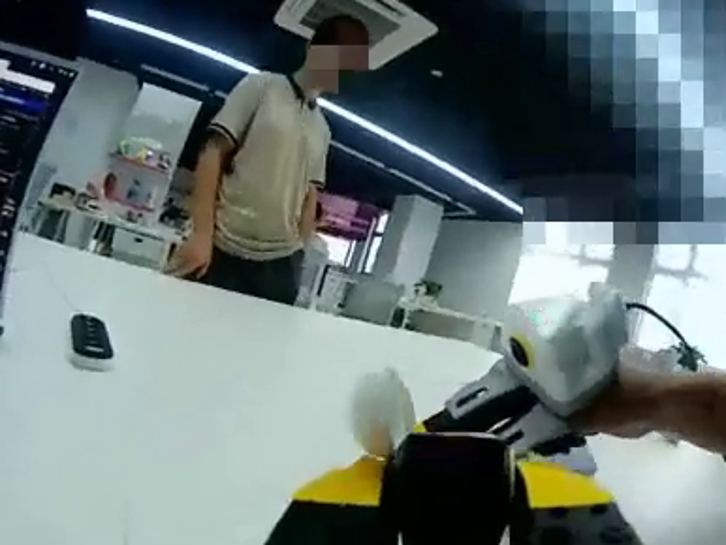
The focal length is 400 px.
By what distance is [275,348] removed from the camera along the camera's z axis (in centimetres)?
61.5

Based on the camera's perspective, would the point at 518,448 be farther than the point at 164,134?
No

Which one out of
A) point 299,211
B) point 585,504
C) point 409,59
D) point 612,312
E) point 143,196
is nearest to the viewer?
point 585,504

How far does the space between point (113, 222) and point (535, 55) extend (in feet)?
10.660

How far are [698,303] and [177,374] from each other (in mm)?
4965

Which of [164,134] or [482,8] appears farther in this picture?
[164,134]

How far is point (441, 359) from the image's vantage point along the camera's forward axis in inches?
36.15

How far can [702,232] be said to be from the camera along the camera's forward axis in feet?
11.216

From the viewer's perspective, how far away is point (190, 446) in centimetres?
25.0

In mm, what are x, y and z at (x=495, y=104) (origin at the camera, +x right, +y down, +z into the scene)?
(1081, -1463, 3048)

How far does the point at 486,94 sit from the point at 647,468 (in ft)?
10.438

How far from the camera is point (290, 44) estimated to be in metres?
2.924

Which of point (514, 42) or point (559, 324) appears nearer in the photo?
point (559, 324)

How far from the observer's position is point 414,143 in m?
4.408

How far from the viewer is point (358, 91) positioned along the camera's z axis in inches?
140.05

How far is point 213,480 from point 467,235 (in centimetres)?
603.1

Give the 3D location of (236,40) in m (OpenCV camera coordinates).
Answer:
(-1.256, -2.041, 3.008)

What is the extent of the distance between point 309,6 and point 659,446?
2833 mm

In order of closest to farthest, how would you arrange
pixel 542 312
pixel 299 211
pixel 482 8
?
1. pixel 542 312
2. pixel 299 211
3. pixel 482 8

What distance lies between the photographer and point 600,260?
4.427m

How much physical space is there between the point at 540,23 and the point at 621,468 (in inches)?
96.75

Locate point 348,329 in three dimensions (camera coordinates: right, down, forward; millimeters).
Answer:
(-39, 148, 1025)

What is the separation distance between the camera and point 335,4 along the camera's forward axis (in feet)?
6.953
